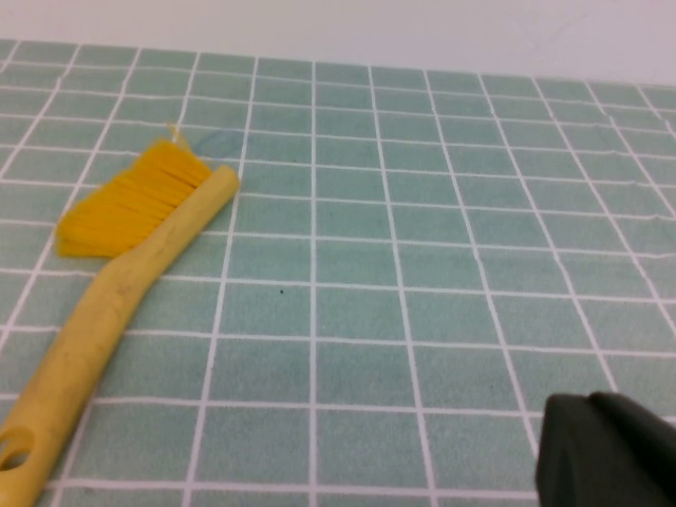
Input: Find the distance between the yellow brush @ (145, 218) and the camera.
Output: Maybe 34.3 cm.
